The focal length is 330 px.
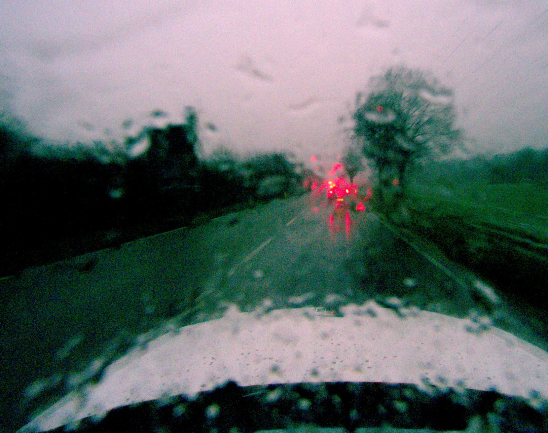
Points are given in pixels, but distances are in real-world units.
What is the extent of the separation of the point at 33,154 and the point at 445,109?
23.6 meters

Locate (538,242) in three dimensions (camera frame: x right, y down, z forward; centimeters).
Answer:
(1350, 138, 1480)

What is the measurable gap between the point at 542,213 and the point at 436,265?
30850 mm

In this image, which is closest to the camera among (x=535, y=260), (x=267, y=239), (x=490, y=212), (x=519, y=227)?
(x=535, y=260)

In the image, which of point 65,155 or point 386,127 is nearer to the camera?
point 65,155

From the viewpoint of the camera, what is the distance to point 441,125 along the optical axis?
69.5 feet

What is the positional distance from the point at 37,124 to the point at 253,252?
31.4ft

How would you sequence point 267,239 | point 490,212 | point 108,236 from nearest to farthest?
point 267,239, point 108,236, point 490,212

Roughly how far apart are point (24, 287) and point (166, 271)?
1.94m

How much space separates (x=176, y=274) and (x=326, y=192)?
55.9 feet

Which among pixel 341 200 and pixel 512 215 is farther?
pixel 512 215

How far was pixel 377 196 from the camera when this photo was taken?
37230 mm

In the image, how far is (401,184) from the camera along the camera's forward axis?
85.3 ft

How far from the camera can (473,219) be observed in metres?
23.1

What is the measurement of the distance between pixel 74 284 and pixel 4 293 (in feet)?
2.72

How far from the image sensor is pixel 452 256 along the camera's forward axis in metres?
6.65

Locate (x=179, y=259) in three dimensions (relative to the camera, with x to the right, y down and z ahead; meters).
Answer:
(-1.89, 0.86, 7.41)

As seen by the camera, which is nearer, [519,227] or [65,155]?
[65,155]

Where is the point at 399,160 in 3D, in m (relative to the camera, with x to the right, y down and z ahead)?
(10.52, -4.59, 25.60)

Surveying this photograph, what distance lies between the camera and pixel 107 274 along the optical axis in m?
6.52

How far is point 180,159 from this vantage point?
62.6ft

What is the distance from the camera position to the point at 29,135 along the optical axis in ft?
38.2

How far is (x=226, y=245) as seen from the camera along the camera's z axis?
8.91 meters
